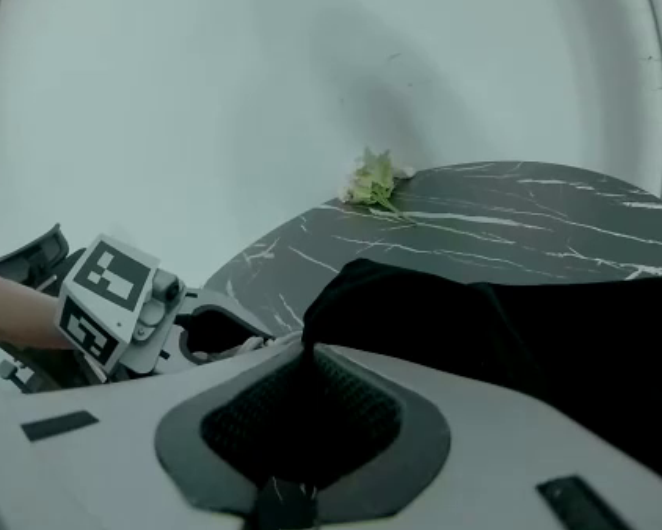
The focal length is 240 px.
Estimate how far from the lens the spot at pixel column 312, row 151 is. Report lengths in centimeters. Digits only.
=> 55.1
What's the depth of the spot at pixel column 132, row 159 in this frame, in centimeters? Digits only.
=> 57.0
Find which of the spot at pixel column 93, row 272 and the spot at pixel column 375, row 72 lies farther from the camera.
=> spot at pixel column 375, row 72
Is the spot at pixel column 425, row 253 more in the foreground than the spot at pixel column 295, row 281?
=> yes
